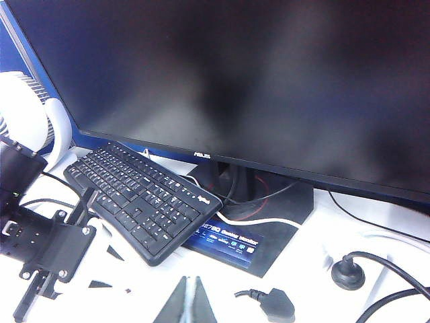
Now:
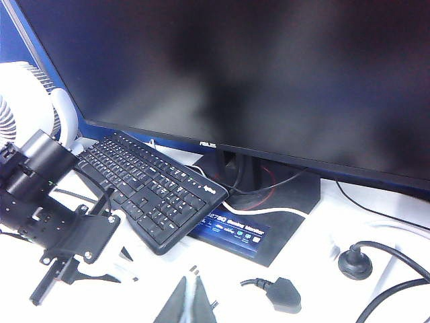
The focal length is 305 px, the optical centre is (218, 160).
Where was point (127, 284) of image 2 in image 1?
[120, 295]
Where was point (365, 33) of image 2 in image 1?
[354, 49]
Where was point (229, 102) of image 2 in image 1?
[223, 114]
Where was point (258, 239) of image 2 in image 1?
[252, 250]
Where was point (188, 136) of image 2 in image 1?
[183, 147]
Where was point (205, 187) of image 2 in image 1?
[199, 197]
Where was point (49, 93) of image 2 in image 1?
[43, 103]
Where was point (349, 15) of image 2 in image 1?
[339, 32]
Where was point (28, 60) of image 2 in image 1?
[23, 70]
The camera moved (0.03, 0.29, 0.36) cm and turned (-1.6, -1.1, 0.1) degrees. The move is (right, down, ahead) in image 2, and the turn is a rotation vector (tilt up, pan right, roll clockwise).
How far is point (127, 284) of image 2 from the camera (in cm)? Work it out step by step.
Same point in image 1: (120, 295)
Lens distortion: small
Without the rotation = (120, 295) rotated by (1.6, 1.1, -0.1) degrees = (128, 284)
Shift in x = 128 − 127 = 1 px, too small to triangulate
Depth ≈ 45.2 cm
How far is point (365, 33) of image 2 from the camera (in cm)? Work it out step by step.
Same point in image 1: (354, 49)
Lens distortion: small
Without the rotation = (354, 49) rotated by (1.6, 1.1, -0.1) degrees = (362, 38)
Shift in y = 38 − 33 = 5 px, too small to triangulate
Depth ≈ 24.4 cm
